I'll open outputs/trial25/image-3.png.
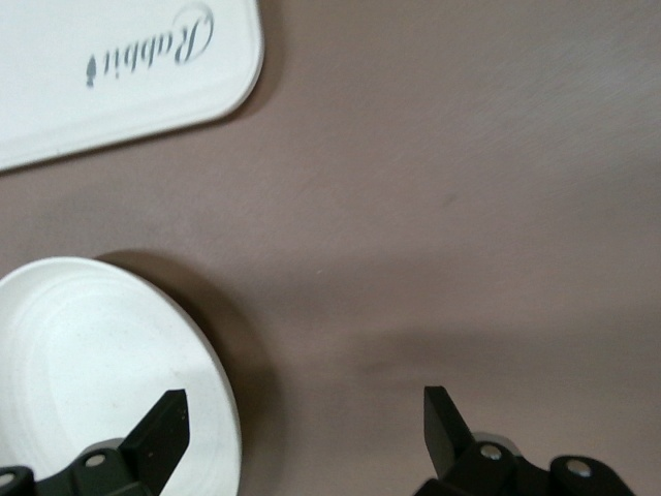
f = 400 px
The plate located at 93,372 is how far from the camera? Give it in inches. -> 9.4 inches
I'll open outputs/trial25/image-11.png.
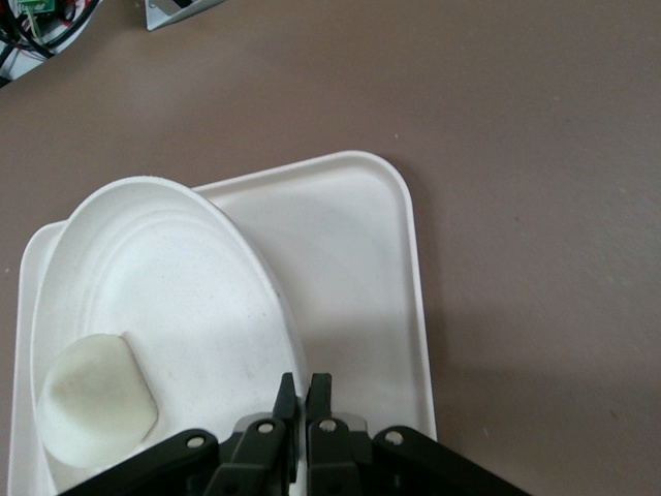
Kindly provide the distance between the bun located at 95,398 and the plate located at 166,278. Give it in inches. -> 2.7 inches
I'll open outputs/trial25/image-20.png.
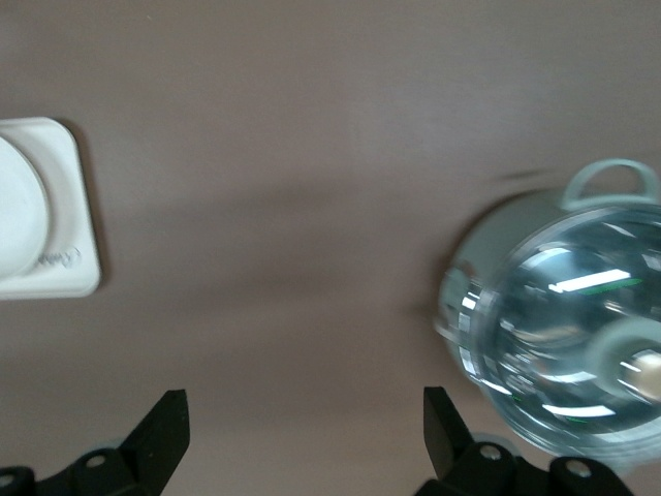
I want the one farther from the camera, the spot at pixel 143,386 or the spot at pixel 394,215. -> The spot at pixel 143,386
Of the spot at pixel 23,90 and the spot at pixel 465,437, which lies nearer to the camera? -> The spot at pixel 465,437
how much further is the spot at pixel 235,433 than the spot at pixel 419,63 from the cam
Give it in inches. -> 5.0 inches
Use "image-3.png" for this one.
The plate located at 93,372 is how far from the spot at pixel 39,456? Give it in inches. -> 2.7 inches
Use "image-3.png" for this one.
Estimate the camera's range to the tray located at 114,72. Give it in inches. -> 8.3 inches
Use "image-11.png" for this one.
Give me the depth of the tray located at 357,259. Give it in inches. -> 8.4 inches
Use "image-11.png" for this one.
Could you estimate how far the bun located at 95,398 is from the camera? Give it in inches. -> 7.7 inches
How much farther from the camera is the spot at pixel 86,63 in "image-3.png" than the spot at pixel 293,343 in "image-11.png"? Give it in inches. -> 2.7 inches
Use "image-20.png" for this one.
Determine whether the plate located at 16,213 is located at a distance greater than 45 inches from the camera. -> No
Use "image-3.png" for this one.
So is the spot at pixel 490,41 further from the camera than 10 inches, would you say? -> No
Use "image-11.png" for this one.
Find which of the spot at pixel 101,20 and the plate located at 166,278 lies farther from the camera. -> The spot at pixel 101,20
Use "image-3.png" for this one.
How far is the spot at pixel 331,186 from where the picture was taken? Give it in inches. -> 7.8 inches
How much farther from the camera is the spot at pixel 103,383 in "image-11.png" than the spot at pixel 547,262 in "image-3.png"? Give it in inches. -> 1.0 inches
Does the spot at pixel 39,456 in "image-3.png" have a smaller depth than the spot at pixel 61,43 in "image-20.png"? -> Yes
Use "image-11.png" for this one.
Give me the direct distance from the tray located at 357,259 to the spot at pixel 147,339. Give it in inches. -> 4.9 inches
